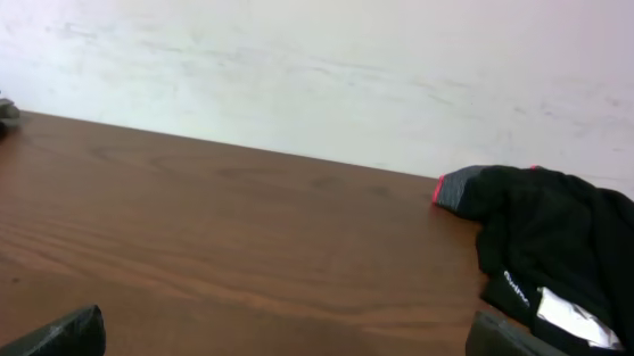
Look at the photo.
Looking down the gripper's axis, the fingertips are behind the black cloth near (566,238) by 27.6 cm.
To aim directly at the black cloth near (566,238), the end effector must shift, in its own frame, down.
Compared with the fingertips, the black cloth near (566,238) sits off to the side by 30.2 cm right.
